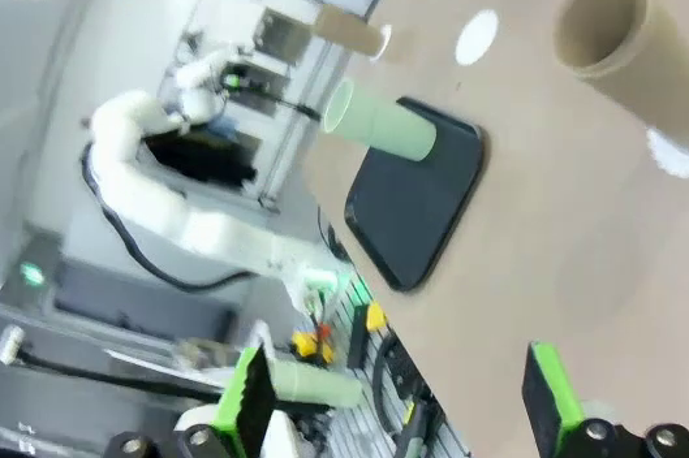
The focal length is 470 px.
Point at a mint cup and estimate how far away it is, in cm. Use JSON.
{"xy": [364, 117], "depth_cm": 64.9}
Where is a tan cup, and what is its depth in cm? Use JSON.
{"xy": [618, 24], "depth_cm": 31.1}
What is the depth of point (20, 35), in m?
2.276
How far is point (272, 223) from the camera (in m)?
4.438
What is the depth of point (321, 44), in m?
4.157
